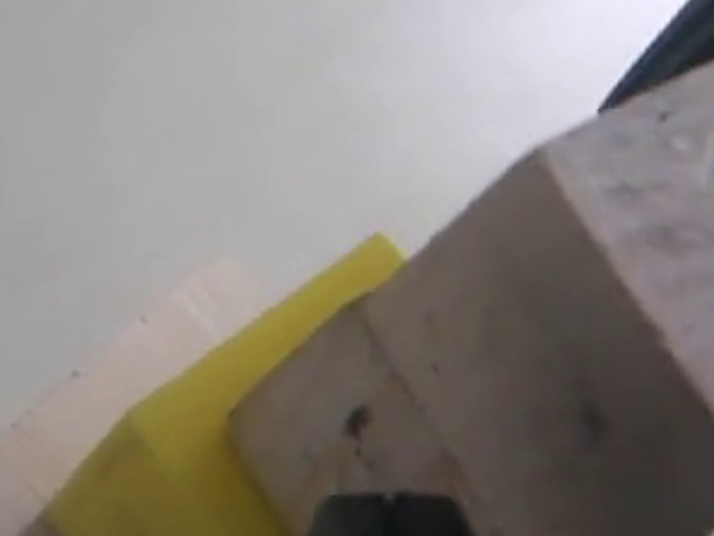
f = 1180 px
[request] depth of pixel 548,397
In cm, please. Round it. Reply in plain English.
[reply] Along the camera's viewing axis, pixel 548,397 is 13 centimetres out.
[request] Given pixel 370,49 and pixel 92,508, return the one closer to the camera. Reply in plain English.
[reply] Between pixel 92,508 and pixel 370,49, the nearer to the camera turns out to be pixel 92,508.
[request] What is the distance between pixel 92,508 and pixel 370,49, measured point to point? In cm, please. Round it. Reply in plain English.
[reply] The vector from pixel 92,508 to pixel 370,49 has a length of 26 centimetres.
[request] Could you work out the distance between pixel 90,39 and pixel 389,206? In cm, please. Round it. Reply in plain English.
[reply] Pixel 389,206 lies at a distance from pixel 90,39 of about 11 centimetres.
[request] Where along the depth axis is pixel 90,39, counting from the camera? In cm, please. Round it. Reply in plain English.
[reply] The z-distance from the camera to pixel 90,39 is 37 centimetres.
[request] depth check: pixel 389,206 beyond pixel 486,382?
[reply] Yep.
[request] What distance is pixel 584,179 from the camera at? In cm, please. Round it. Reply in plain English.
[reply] The range from the camera to pixel 584,179 is 12 centimetres.
